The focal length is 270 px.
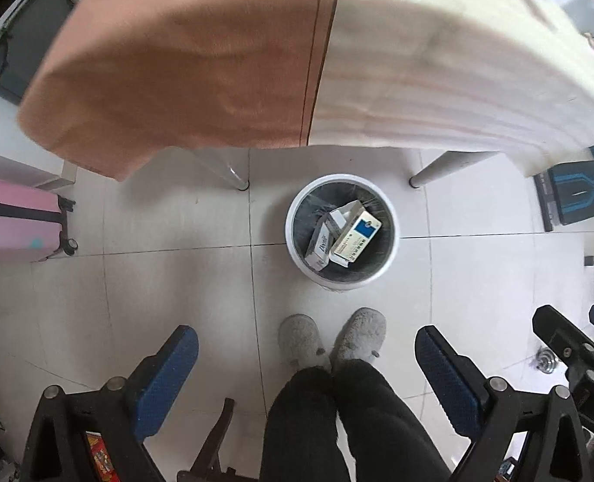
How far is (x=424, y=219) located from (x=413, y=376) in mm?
524

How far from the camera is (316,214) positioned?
0.63 meters

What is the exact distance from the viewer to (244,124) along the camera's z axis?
28.2cm

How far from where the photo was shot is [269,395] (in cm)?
75.1

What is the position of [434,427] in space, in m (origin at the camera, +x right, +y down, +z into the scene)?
(0.522, 0.712, 0.741)

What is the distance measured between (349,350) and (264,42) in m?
0.73

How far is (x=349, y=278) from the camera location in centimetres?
54.7

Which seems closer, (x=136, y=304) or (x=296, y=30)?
(x=296, y=30)

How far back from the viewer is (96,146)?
0.24m

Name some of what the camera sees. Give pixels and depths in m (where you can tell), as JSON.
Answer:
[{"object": "blue-and-white box", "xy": [357, 238], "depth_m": 0.574}, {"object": "pink suitcase", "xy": [16, 220]}, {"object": "orange cloth", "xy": [173, 64], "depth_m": 0.161}, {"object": "table", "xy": [454, 64], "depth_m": 0.164}, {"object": "white bin", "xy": [342, 279], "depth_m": 0.549}]

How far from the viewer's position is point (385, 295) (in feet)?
2.52

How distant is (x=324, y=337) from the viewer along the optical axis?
29.99 inches

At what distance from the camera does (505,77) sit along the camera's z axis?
160 millimetres

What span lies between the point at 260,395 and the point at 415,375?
0.52 metres

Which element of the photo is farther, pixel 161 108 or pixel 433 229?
pixel 433 229

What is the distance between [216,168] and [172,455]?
3.541 feet

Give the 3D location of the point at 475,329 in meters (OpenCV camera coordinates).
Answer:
(0.639, 0.313, 0.764)
